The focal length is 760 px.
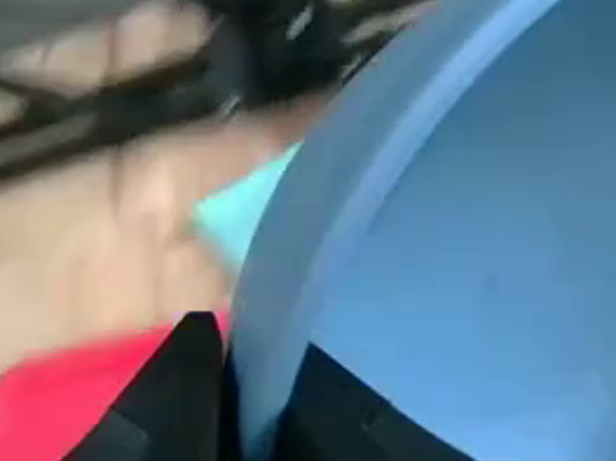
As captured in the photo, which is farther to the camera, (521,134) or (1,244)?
(1,244)

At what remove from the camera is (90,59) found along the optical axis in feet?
2.50

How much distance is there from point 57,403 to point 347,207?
1.719 feet

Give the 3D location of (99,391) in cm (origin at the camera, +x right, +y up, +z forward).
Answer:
(-15.3, -11.9, 54.5)

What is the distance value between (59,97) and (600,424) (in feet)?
2.00

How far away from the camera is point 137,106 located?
2.220 ft

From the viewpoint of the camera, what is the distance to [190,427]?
69 mm

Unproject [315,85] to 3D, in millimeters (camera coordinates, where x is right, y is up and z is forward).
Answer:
(3, 125, 668)

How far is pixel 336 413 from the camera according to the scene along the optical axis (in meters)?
0.07

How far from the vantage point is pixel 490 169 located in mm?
127

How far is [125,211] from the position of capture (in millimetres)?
644

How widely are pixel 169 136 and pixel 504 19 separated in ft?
2.04

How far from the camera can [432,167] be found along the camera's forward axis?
0.12m

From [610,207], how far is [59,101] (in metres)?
0.61

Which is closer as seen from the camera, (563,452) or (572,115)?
(572,115)

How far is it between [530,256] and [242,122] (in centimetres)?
54.8

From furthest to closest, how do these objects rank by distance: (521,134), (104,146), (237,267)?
(104,146), (237,267), (521,134)

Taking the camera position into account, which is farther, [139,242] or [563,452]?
[139,242]

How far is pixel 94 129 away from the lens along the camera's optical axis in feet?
2.26

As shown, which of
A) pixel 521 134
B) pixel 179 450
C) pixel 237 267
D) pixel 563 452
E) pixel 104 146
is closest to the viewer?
pixel 179 450

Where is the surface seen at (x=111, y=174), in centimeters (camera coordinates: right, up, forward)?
(-17.8, 5.1, 67.1)

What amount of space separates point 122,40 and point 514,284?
695mm

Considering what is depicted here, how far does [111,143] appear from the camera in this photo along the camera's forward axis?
2.259 feet
